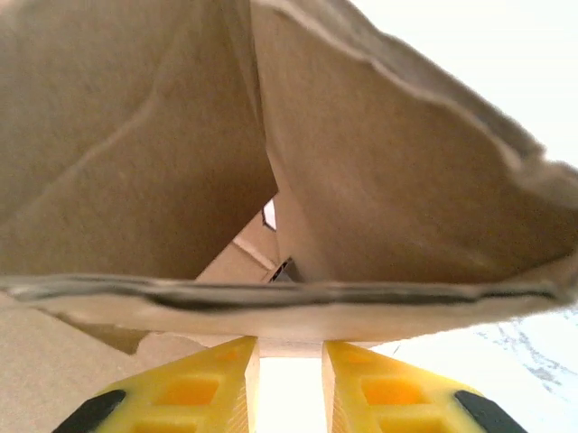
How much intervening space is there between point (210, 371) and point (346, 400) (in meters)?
0.03

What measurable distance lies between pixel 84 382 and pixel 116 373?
0.01 metres

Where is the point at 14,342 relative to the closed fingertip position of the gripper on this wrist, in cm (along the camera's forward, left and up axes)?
(8.1, 13.6, -2.5)

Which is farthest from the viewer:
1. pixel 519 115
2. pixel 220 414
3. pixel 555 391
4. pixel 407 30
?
pixel 407 30

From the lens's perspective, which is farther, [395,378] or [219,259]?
[219,259]

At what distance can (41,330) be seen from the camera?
0.18 meters

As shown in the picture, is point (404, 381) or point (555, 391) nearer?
point (404, 381)

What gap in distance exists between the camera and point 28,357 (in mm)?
172

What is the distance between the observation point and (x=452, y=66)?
0.803ft

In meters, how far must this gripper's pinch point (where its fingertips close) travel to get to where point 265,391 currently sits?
0.09

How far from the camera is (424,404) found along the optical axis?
0.06m

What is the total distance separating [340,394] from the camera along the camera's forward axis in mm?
63

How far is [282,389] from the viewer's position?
0.17 metres

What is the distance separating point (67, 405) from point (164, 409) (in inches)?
5.68

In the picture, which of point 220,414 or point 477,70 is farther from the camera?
point 477,70

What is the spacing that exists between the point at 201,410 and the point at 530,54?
30.4cm

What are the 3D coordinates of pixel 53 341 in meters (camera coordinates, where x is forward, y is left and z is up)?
(0.175, 0.117, -0.061)

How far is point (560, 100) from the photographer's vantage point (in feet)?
0.76

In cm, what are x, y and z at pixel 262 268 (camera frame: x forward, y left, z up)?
(18.8, 1.4, -2.6)

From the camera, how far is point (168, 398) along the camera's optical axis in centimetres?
6.7

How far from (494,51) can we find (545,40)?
4.1cm

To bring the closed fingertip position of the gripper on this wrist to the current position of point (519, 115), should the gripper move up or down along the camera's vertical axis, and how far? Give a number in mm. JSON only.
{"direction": "up", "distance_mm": 103}

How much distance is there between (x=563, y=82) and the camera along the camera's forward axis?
0.24 m

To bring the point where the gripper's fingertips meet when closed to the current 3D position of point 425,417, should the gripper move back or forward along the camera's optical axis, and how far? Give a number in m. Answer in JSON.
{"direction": "back", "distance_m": 0.036}

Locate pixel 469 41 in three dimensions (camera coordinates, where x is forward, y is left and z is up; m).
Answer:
(0.253, -0.130, 0.128)

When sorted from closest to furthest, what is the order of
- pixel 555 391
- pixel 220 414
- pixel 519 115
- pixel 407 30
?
pixel 220 414, pixel 555 391, pixel 519 115, pixel 407 30
